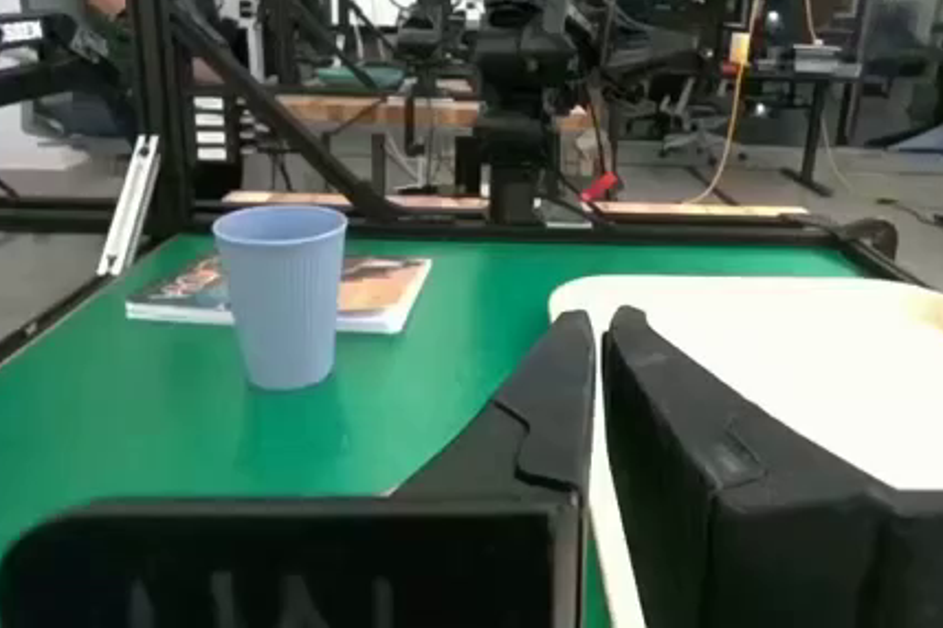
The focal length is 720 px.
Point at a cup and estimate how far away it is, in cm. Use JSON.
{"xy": [275, 240], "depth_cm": 47.8}
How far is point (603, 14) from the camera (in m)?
0.623
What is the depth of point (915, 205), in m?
4.095
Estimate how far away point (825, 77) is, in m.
4.038
